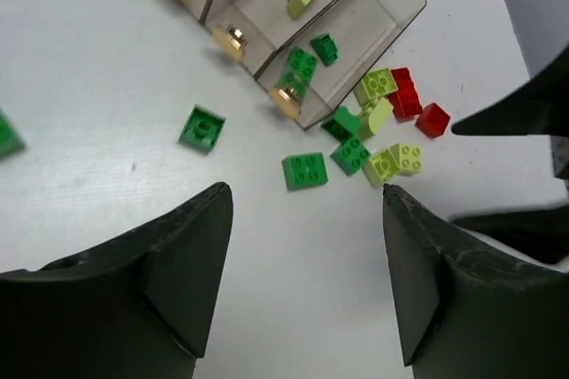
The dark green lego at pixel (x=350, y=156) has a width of 3.5 centimeters.
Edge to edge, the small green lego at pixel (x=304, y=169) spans 4.4 centimeters.
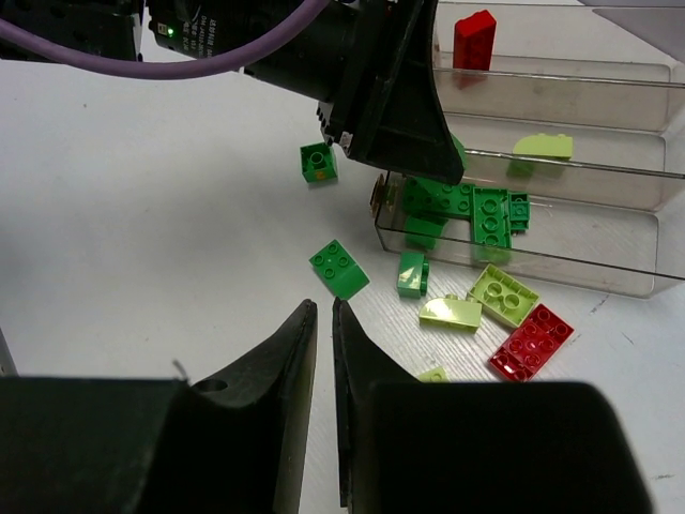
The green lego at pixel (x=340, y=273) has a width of 3.3 centimeters.
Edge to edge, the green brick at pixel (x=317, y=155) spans 3.3 centimeters.
